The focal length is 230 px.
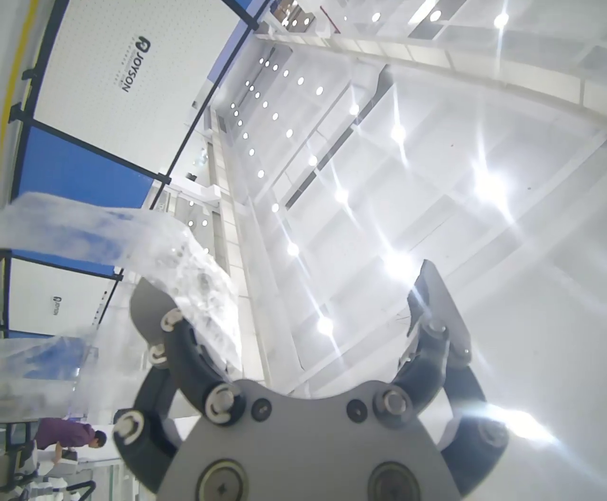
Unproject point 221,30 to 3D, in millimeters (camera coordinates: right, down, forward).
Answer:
(-633, -1571, 1515)

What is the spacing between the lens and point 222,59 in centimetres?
164.3

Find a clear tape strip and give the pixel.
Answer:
[142, 247]

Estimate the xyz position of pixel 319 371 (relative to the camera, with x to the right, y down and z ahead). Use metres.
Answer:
(0.266, 3.168, 5.882)

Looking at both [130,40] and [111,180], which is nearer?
[130,40]

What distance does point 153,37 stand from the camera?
4.641 feet

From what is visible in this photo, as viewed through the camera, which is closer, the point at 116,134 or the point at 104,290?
the point at 116,134

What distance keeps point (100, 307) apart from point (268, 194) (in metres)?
7.245

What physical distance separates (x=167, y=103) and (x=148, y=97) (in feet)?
0.427

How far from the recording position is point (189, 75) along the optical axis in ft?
5.347

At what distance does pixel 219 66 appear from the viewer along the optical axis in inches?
65.58

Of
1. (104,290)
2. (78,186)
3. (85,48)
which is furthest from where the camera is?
(104,290)

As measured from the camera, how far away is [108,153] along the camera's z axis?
1762 millimetres

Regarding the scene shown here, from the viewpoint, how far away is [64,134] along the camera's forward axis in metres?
1.579

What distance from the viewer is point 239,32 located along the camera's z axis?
1.565 metres

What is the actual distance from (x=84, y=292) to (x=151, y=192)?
1524 mm

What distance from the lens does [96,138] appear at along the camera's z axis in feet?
5.472

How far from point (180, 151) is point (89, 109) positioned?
0.661 meters
